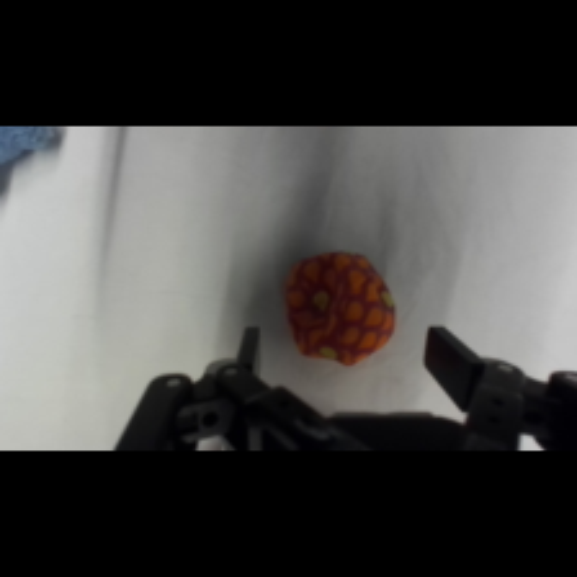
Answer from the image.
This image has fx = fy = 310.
| the red ball seen at (x=338, y=307) physical width | 6.0 cm |
